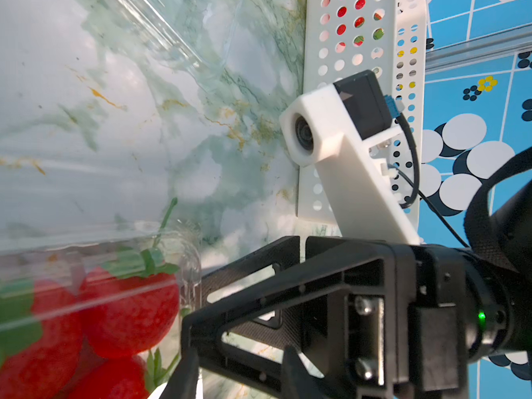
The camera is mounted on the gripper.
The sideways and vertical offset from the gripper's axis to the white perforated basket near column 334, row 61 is 90 millimetres right and 90 millimetres up.
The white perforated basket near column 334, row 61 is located 245 millimetres from the end effector's fingertips.
